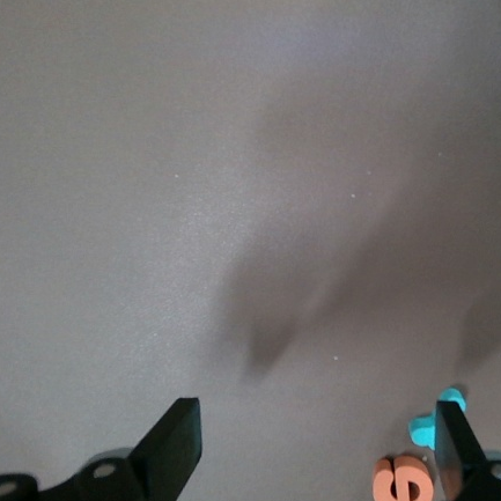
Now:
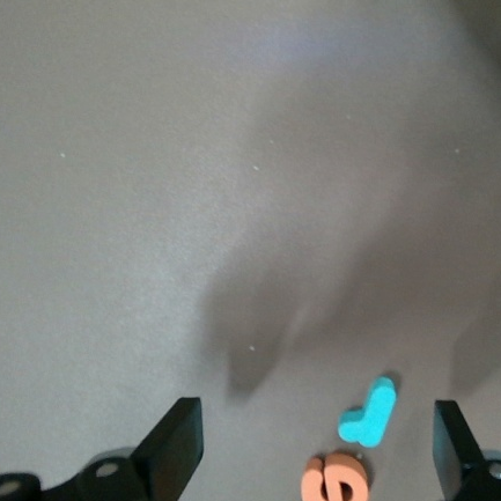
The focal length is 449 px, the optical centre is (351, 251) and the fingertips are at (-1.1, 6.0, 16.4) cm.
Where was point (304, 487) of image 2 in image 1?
[376, 486]
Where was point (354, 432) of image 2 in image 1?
[426, 437]
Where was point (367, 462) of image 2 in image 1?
[430, 463]
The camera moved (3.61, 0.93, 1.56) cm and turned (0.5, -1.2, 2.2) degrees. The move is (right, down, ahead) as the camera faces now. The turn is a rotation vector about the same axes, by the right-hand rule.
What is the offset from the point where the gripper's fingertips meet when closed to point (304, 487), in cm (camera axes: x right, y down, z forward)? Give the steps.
Same point in image 1: (376, 486)
Lens distortion: small
Corrected for the turn = (376, 486) rotated by (-0.5, 1.2, -2.2) degrees = (395, 490)
Shift in x = 395 − 304 = 91 px
Pixels from centre = 395 − 351 = 44 px
Depth = (focal length × move right − pixels from centre × move ahead) ÷ shift = (449 × 3.61 − 44 × 1.56) ÷ 91 = (1620.89 − 68.64) ÷ 91 = 1552.25 ÷ 91 = 17.1 cm
Right of the camera = (x − centre x) × depth ÷ focal length = (304 − 351) × 17.1 ÷ 449 = -1.8 cm
Down from the camera = (y − centre y) × depth ÷ focal length = (487 − 251) × 17.1 ÷ 449 = 9.0 cm
From the fingertips = (right, down, depth) − fingertips = (-1.8, 9.0, 17.1) − (-1.1, 6.0, 16.4) = (-0.7, 3.0, 0.7) cm
If I closed now, would that point be between the fingertips? no
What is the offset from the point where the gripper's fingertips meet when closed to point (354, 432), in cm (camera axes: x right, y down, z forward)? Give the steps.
Same point in image 1: (426, 437)
Lens distortion: small
Corrected for the turn = (426, 437) rotated by (-0.5, 1.2, -2.2) degrees = (443, 439)
Shift in x = 443 − 354 = 89 px
Pixels from centre = 443 − 351 = 92 px
Depth = (focal length × move right − pixels from centre × move ahead) ÷ shift = (449 × 3.61 − 92 × 1.56) ÷ 89 = (1620.89 − 143.52) ÷ 89 = 1477.37 ÷ 89 = 16.6 cm
Right of the camera = (x − centre x) × depth ÷ focal length = (354 − 351) × 16.6 ÷ 449 = 0.1 cm
Down from the camera = (y − centre y) × depth ÷ focal length = (432 − 251) × 16.6 ÷ 449 = 6.7 cm
From the fingertips = (right, down, depth) − fingertips = (0.1, 6.7, 16.6) − (-1.1, 6.0, 16.4) = (1.2, 0.7, 0.2) cm
If I closed now, would that point be between the fingertips? yes
